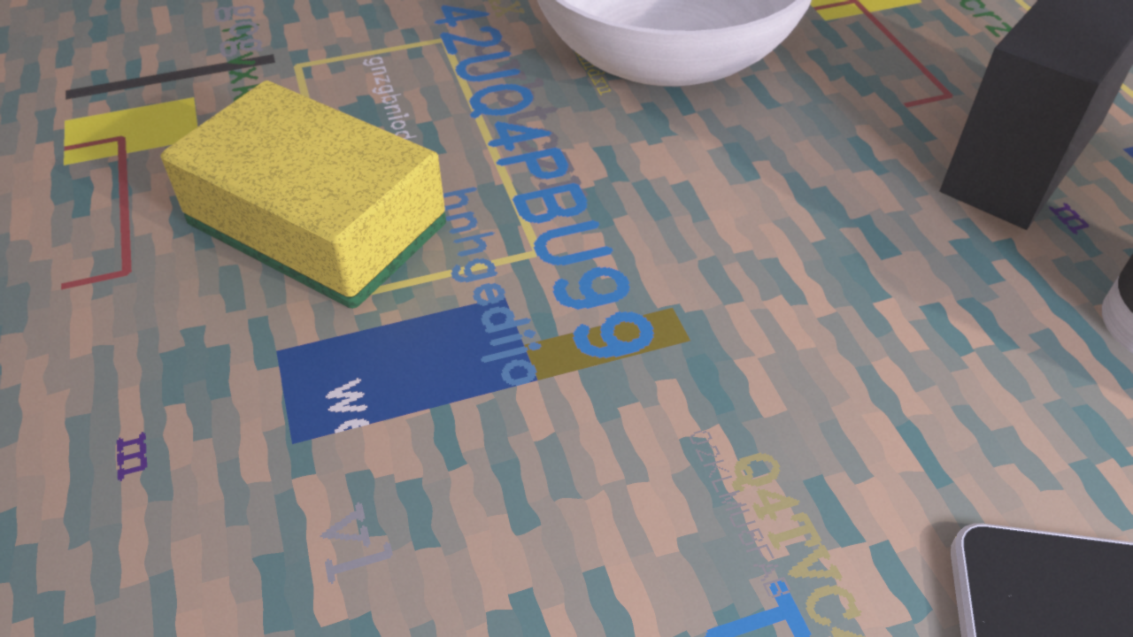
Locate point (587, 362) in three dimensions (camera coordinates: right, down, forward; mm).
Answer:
(8, 17, 363)

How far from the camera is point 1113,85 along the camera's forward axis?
405mm

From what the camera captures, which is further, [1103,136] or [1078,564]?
[1103,136]

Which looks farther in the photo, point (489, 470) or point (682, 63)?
point (682, 63)

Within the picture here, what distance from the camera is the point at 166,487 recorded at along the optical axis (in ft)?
1.072

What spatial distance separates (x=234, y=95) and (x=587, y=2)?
0.617ft

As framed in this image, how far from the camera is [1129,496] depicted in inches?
12.79

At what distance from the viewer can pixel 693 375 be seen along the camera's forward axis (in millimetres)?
359

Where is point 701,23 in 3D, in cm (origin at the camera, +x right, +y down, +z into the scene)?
(7.2, -15.7, 51.1)

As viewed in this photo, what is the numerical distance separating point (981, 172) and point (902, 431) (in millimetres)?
134

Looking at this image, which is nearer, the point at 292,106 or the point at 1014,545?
the point at 1014,545

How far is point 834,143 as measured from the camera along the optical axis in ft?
1.477

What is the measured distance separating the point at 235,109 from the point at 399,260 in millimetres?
96

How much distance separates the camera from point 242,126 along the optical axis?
0.395m

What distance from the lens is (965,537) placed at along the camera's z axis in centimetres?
30.5

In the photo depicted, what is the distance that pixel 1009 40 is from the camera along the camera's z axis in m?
0.374

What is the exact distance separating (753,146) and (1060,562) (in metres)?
0.226
